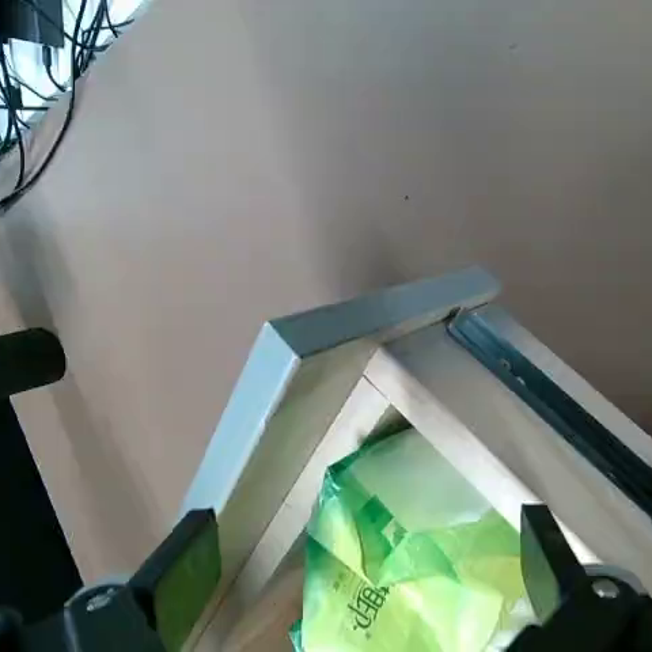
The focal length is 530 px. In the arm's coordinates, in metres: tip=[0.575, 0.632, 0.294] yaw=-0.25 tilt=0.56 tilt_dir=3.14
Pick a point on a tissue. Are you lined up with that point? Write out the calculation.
Tissue: at (402, 542)
Going straight down, the gripper lands at: (445, 449)
Error right in the image ≈ -0.004 m
Error up in the image ≈ -0.026 m
Image right, in the arm's axes = (cos(yaw), sin(yaw)) = (cos(-0.25), sin(-0.25)) = (0.969, -0.247)
Image up, in the arm's axes = (-sin(yaw), cos(yaw)) = (0.247, 0.969)
Move = error right · image right + error up · image up = -0.004 · (0.969, -0.247) + (-0.026) · (0.247, 0.969) = (-0.010, -0.024) m
Goal = tip + move = (0.575, 0.632) + (-0.010, -0.024) = (0.565, 0.608) m
Distance to move = √((-0.010)² + (-0.024)²) = 0.026 m
Lined up (within 0.02 m)? 0.026 ≥ 0.02, so no
